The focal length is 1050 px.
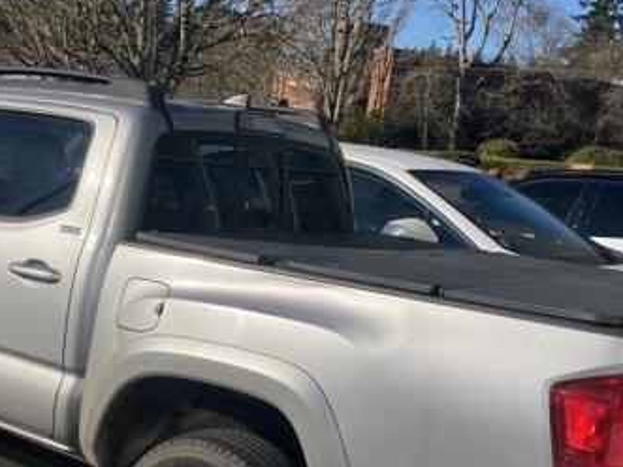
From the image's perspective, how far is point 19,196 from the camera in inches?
163

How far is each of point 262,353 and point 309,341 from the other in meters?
0.17

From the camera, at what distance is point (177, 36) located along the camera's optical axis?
16.5 metres

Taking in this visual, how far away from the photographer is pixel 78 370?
3753mm

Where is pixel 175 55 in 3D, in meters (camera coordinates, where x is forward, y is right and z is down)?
(16.50, -2.11, -2.76)

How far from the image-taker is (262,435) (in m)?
3.43

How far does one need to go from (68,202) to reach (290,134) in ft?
4.09

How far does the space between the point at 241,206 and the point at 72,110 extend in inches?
32.3

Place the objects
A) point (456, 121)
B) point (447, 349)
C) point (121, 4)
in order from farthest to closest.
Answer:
point (456, 121)
point (121, 4)
point (447, 349)

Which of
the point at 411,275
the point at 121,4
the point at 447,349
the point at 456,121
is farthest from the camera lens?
the point at 456,121

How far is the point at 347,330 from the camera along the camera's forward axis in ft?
10.0

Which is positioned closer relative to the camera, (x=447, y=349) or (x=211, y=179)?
(x=447, y=349)

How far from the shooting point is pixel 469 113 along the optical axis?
48355 millimetres

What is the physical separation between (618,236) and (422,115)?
127 ft

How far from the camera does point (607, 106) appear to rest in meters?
52.6

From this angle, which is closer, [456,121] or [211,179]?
[211,179]

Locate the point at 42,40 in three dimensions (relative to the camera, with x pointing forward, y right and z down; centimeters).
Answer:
(1682, -431, -310)

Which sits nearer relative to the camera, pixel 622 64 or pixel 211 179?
pixel 211 179

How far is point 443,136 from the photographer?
48.0 meters

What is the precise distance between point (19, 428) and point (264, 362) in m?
1.33

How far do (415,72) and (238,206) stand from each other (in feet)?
142

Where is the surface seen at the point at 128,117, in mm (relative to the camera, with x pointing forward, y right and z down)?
(3955, -686, -435)

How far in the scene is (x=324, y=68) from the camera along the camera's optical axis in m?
20.9
